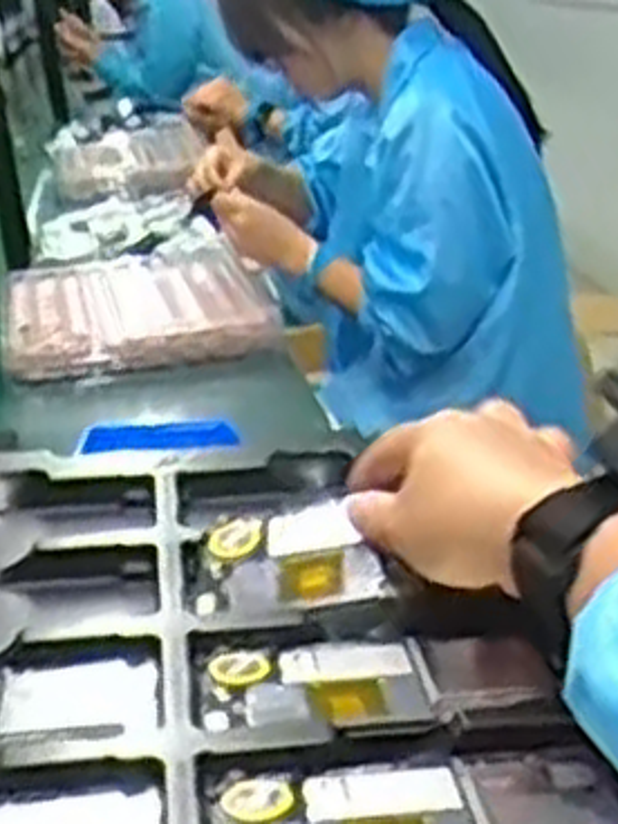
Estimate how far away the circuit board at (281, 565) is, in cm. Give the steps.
Endpoints: (193, 590), (382, 561)
Real span ≈ 7.4 cm
Apparent span = √((382 - 193)² + (590 - 561)²) = 191 px
Focal length ≈ 1480 px
Distance = focal length × real span / apparent span = 1480 × 7.4 / 191 = 57.3 cm
